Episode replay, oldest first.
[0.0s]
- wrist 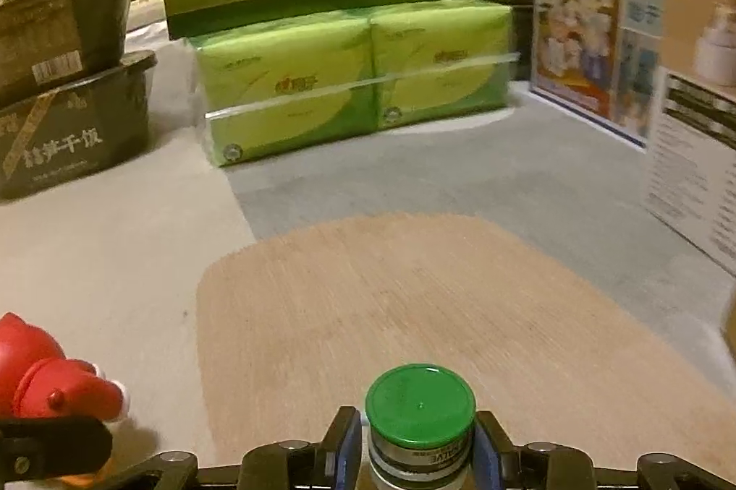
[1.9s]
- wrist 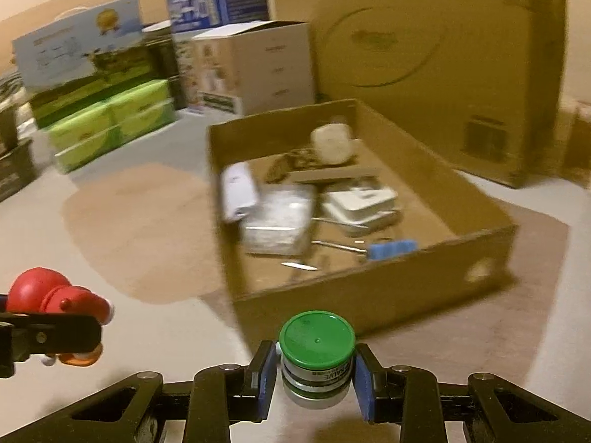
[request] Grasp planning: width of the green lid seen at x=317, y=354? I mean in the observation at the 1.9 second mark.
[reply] approximately 0.027 m
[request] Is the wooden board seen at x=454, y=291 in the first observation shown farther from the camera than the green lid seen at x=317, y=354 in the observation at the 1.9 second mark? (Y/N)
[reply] Y
